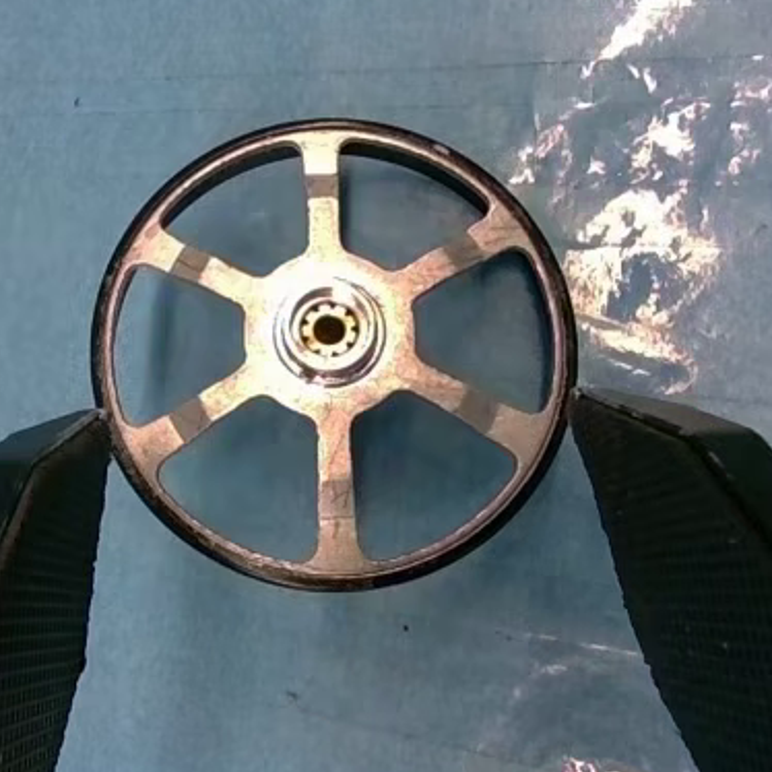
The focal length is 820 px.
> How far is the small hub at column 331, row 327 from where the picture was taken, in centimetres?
I'd say 13.1 centimetres.
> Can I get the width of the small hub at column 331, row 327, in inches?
Best guess: 0.7 inches.
